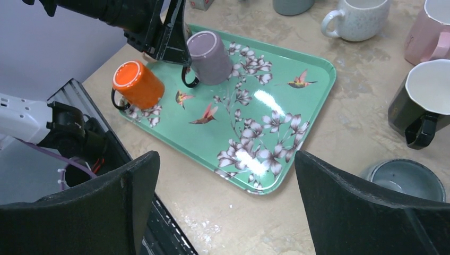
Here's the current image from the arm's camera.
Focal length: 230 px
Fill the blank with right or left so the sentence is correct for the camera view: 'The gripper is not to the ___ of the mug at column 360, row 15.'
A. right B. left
A
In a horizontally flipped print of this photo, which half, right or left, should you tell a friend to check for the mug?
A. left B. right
A
